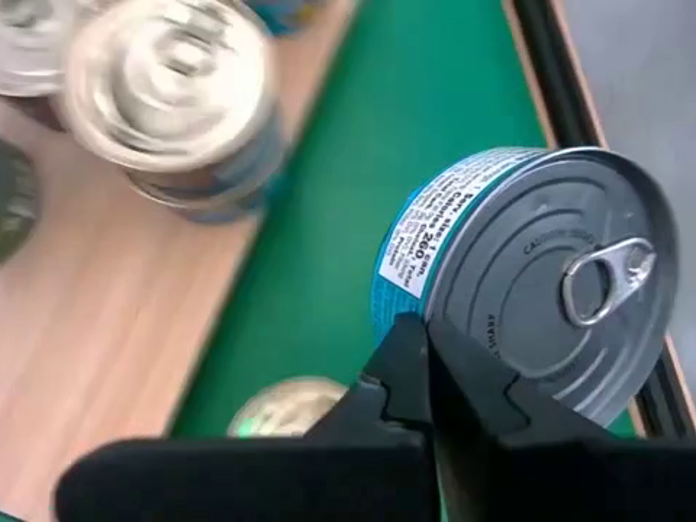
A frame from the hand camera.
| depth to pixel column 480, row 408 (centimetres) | 7 |
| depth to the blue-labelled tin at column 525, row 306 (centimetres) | 13 |
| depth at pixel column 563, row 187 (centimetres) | 12 |
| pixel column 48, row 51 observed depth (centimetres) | 25 |
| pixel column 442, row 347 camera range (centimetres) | 9 |
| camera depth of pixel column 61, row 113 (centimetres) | 26 |
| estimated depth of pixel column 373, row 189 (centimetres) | 33 |
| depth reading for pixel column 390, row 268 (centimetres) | 13 |
